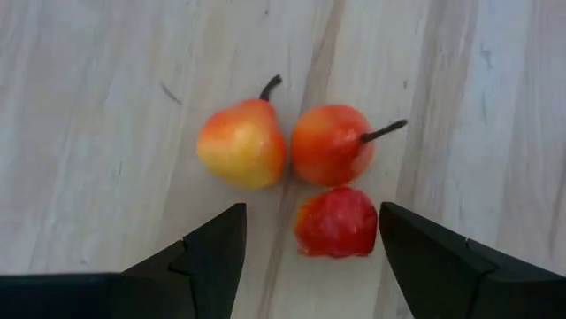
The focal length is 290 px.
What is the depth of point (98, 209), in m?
0.115
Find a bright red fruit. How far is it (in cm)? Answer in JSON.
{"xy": [337, 220], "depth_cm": 9.4}
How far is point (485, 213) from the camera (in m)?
0.121
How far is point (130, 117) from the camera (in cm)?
11.8
